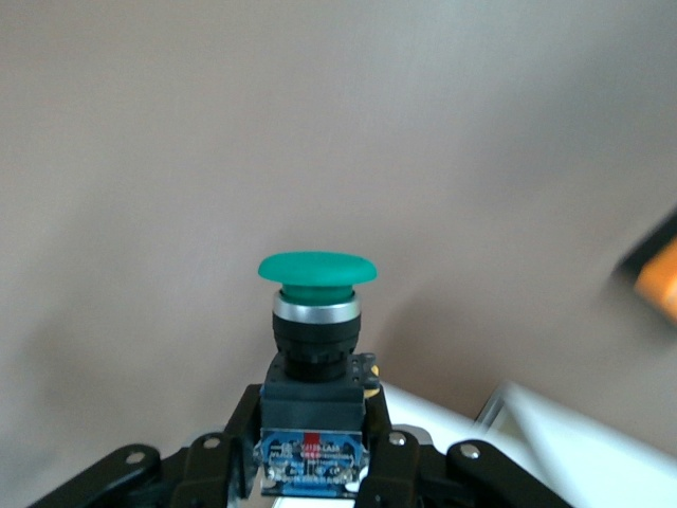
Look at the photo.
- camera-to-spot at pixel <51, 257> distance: 38 cm
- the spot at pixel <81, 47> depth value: 34 cm
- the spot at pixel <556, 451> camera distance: 30 cm
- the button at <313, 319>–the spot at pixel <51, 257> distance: 37 cm
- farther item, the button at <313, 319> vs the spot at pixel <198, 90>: the spot at pixel <198, 90>
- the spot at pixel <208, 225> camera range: 36 cm
